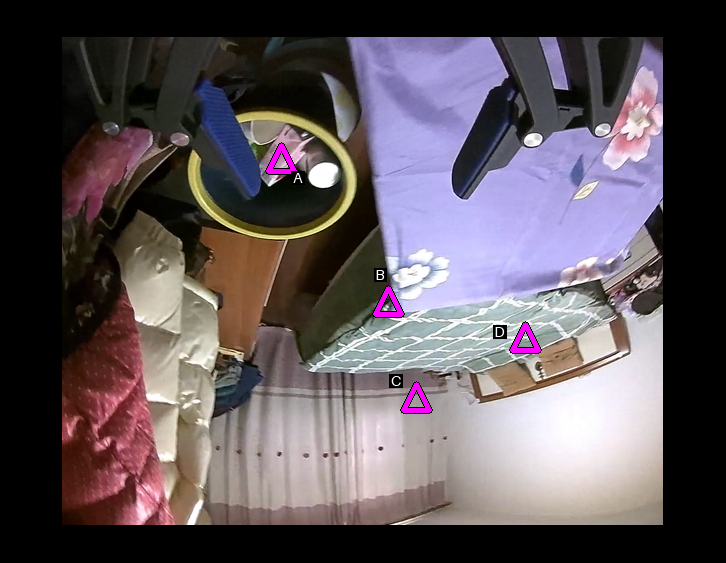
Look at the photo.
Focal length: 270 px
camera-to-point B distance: 109cm
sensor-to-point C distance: 328cm
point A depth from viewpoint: 36cm
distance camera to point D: 197cm
